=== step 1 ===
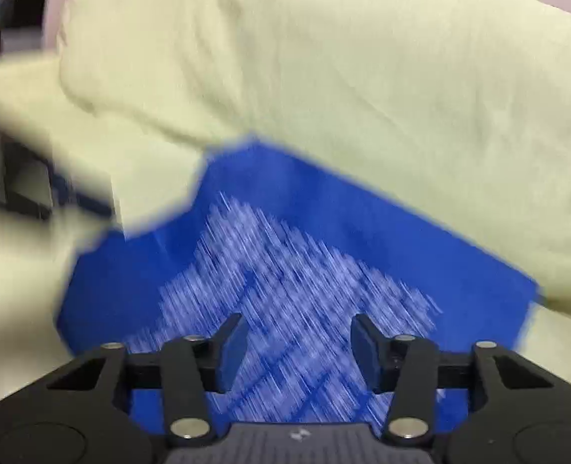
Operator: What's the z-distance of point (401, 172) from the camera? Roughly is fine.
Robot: 47 cm.
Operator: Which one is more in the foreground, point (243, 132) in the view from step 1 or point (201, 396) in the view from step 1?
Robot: Point (201, 396) in the view from step 1.
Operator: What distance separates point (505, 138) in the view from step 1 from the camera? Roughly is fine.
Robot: 37 cm.
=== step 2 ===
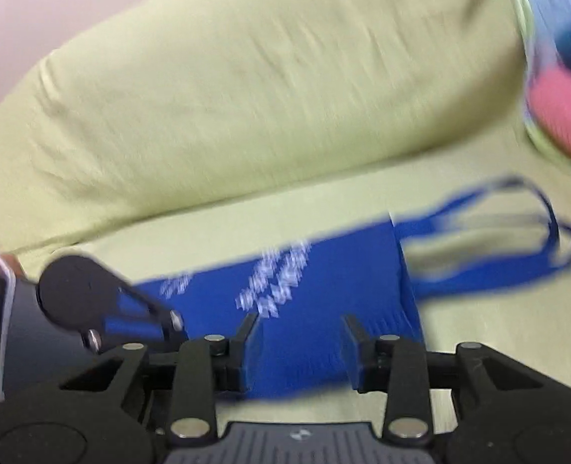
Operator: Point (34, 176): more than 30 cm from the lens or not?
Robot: Yes.
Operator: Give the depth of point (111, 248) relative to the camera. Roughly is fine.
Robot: 60 cm.
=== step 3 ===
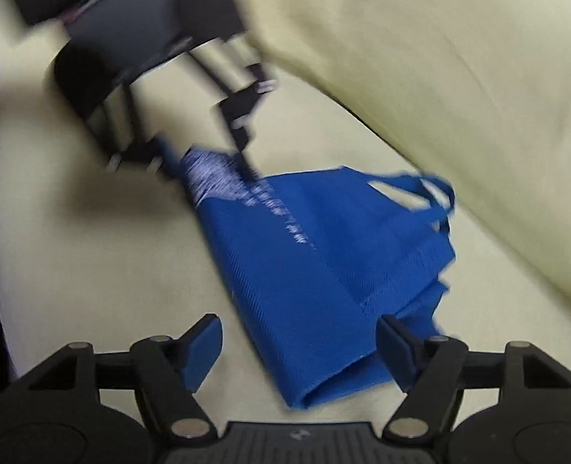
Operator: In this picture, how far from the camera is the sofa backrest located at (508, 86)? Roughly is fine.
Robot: 41 cm.
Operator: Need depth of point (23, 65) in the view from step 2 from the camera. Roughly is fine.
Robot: 72 cm.
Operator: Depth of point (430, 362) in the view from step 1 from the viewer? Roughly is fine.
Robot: 8 cm.
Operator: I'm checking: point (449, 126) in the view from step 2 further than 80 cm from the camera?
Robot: No.
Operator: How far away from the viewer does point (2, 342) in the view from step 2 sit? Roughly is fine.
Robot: 12 cm.
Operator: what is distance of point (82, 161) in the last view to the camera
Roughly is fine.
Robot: 23 cm.
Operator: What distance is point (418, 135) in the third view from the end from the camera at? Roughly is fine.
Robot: 44 cm.
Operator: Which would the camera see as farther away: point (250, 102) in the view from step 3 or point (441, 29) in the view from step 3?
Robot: Point (441, 29) in the view from step 3.
